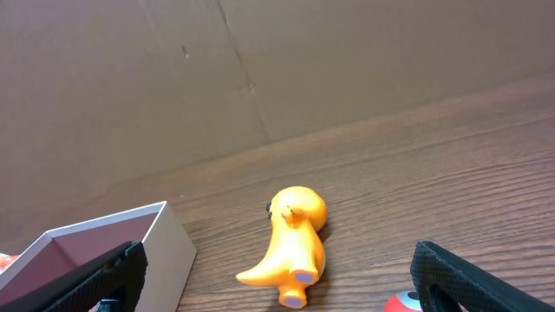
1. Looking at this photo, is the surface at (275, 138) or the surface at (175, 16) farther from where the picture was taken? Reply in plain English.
Between the surface at (275, 138) and the surface at (175, 16), the object deeper in the scene is the surface at (275, 138).
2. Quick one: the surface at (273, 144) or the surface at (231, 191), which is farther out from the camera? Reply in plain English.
Given the surface at (231, 191) and the surface at (273, 144), the farther one from the lens is the surface at (273, 144).
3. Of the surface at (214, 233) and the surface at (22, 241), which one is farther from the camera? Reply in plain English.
Comparing the surface at (22, 241) with the surface at (214, 233), the object at greater depth is the surface at (22, 241).
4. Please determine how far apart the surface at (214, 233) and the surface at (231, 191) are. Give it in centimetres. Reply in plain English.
The surface at (231, 191) lies at a distance from the surface at (214, 233) of about 10.7 cm.
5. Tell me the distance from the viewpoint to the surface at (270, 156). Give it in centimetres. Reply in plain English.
From the viewpoint of this photo, the surface at (270, 156) is 58.0 cm away.
